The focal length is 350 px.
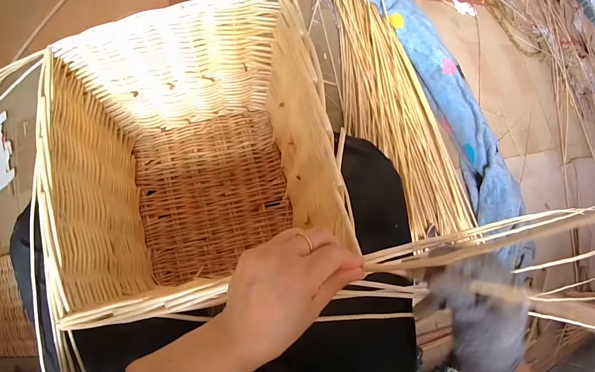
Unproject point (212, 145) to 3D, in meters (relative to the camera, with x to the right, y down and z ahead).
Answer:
(-0.149, -0.073, 0.602)

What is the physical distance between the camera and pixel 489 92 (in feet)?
3.08

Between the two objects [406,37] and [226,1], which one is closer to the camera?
[226,1]

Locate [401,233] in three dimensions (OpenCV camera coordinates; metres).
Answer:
(0.111, 0.049, 0.357)

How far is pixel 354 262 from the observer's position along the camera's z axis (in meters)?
0.27

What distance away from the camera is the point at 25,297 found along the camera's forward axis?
10.89 inches

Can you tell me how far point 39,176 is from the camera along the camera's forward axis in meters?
0.27

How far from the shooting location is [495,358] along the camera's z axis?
204 millimetres

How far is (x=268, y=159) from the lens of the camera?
60.9 centimetres

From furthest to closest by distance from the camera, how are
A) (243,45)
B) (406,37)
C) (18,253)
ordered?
(406,37) > (243,45) > (18,253)

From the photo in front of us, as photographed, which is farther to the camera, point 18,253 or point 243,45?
point 243,45

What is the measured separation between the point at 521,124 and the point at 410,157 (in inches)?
18.88

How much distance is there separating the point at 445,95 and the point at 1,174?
1.16 metres

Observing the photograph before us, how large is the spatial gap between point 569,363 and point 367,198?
3.362ft

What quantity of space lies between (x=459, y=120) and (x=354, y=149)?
1.858 feet

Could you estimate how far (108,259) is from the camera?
37.6 cm

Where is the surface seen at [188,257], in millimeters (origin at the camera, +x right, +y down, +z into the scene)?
(-184, 118, 557)

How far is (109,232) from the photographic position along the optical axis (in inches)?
15.97

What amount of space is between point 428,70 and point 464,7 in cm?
40.6

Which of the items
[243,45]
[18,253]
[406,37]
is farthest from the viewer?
[406,37]

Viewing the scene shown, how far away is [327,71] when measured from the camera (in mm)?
856

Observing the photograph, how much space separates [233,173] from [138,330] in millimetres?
317
